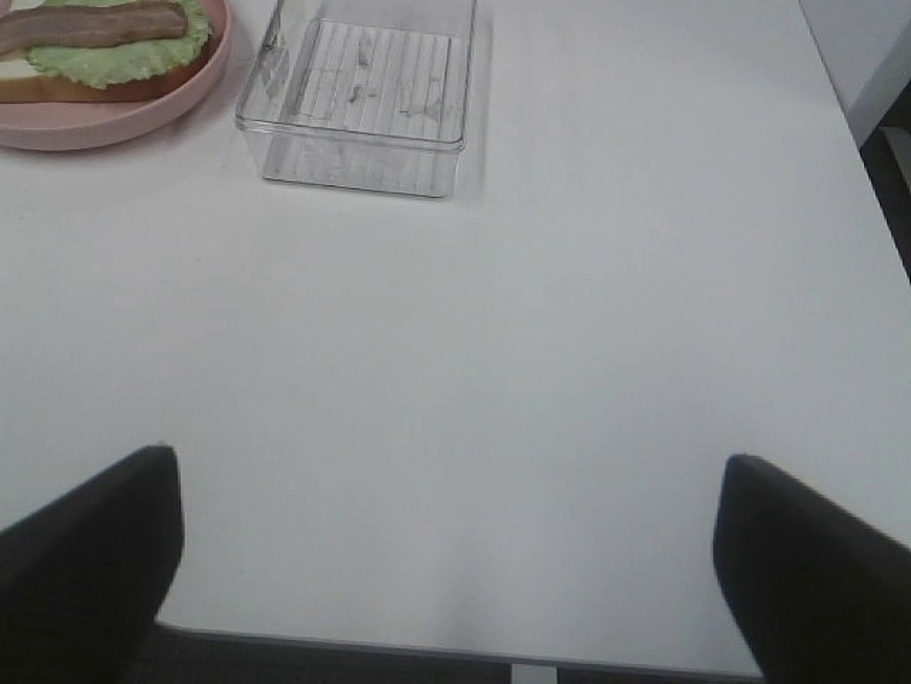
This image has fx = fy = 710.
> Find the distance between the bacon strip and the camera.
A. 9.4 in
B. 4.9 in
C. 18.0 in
C
